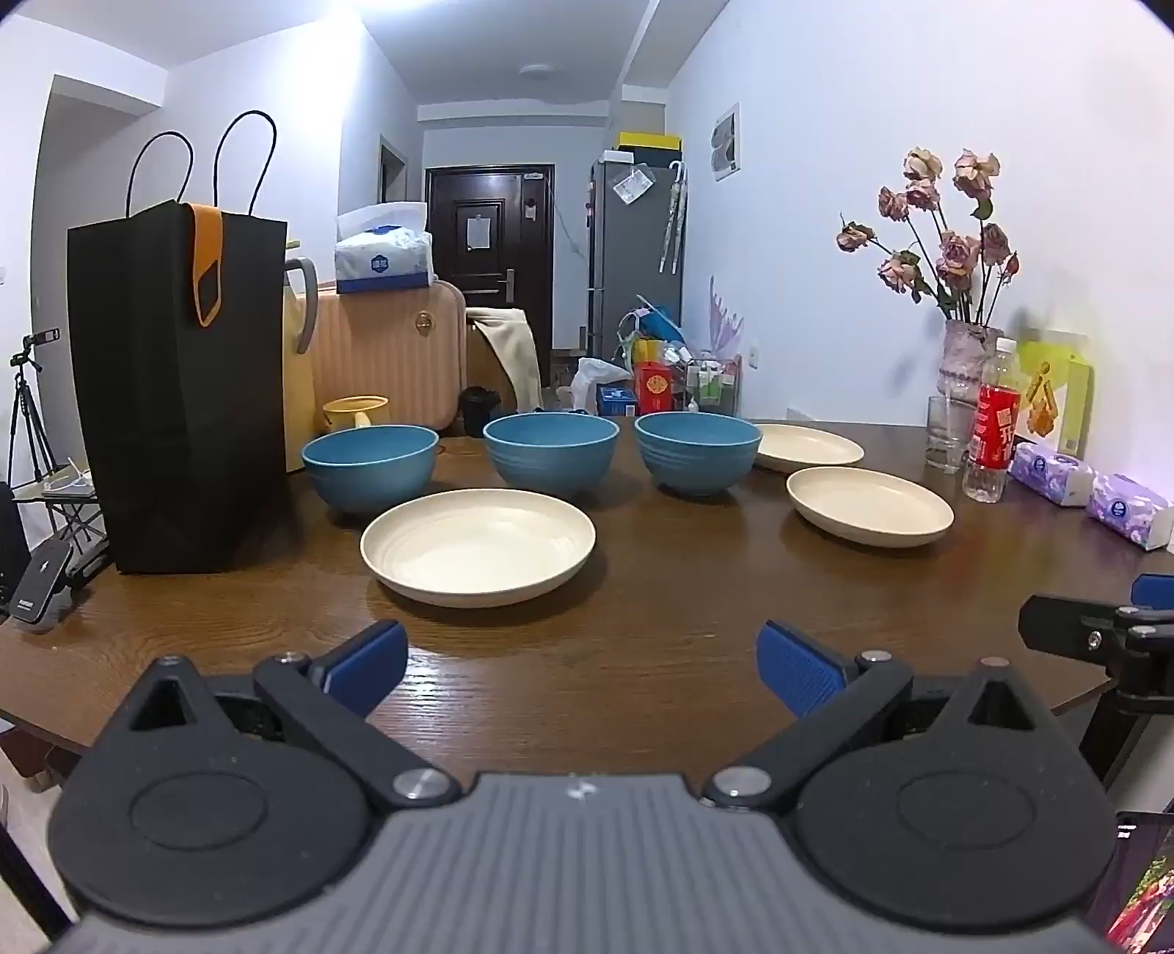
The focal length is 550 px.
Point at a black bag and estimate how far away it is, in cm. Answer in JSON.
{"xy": [173, 299], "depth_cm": 33.4}
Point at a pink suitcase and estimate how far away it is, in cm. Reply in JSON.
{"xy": [397, 346], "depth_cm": 77.0}
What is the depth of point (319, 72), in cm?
214.9
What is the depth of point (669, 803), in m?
0.054
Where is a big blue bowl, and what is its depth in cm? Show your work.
Position in the image: (560, 455)
Endpoints: (484, 438), (610, 463)
Size in the image = √((610 - 484)² + (463 - 438)²) = 128 px
Real size ≈ 13.5 cm
Distance from the camera = focal length × real size / size in the image = 550 × 13.5 / 128 = 58.0 cm
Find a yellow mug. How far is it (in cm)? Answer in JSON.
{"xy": [348, 412], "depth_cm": 67.4}
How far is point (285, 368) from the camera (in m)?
0.610
